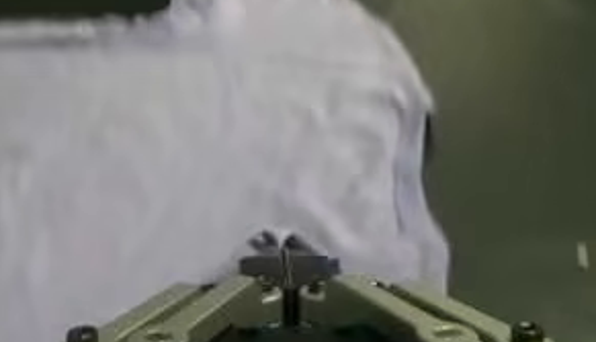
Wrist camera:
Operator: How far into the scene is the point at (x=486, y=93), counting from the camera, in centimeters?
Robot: 47.5
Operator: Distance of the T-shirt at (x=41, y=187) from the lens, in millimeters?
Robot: 424
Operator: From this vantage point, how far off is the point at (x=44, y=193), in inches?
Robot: 16.5
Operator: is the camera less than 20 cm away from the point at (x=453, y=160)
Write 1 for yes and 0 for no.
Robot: 0
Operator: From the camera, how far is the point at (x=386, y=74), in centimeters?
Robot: 49.4
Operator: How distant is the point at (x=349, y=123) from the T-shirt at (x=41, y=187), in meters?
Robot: 0.205
